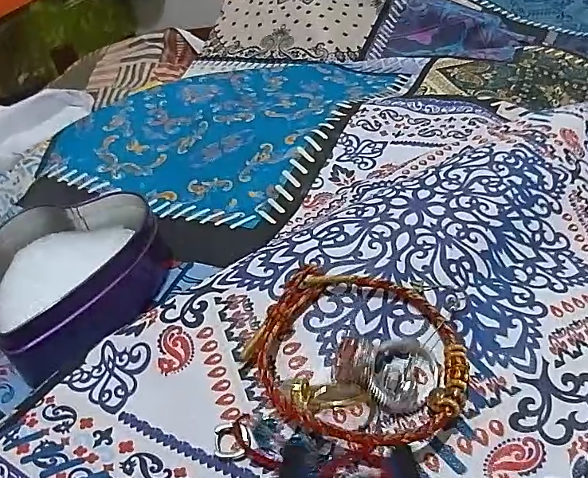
Prompt: Is it the point at (413,144) or the point at (247,315) that's farther from the camera?
Response: the point at (413,144)

Prompt: Tell me the distance from the viewpoint to the point at (425,138). (Unit: m)
Response: 0.282 m

Prompt: Between the point at (419,233) and the point at (144,157), which is at greater depth?
Response: the point at (144,157)

